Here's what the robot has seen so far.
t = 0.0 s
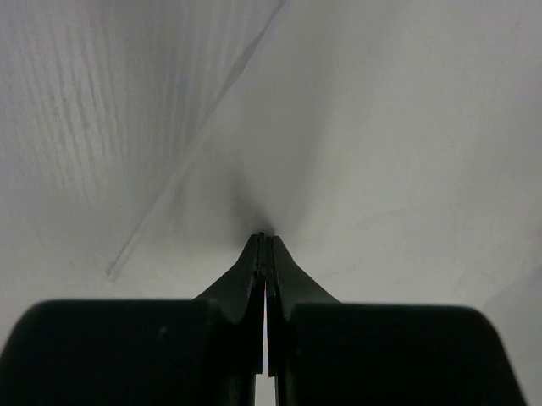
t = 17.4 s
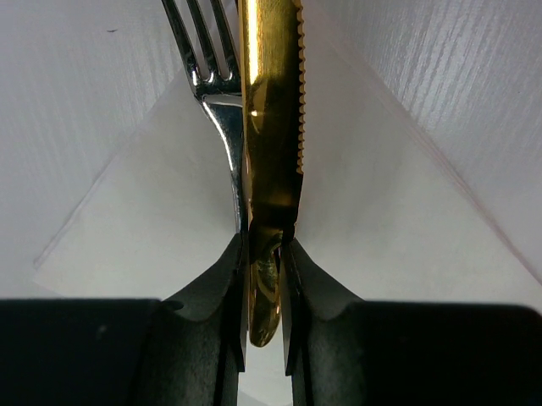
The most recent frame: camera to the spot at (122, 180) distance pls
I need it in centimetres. 15
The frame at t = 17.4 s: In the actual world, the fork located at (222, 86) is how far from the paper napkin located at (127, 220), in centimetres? 9
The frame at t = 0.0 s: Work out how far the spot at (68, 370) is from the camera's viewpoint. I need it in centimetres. 3
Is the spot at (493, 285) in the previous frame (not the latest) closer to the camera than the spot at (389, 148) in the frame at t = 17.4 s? nope
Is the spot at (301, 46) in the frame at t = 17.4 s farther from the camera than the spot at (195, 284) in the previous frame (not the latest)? nope
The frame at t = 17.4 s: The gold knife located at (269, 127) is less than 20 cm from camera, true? yep
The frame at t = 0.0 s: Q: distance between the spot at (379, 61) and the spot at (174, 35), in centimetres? 7
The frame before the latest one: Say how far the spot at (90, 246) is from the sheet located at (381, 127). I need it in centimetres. 13
